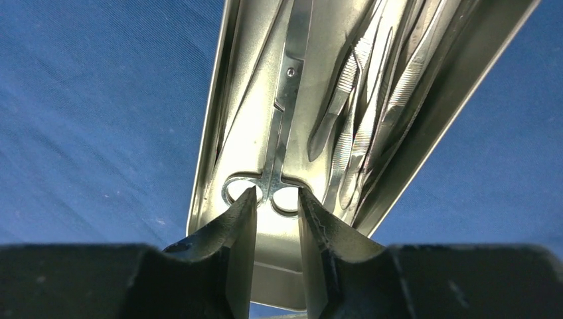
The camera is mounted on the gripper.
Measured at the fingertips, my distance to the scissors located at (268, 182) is 1.2 centimetres.
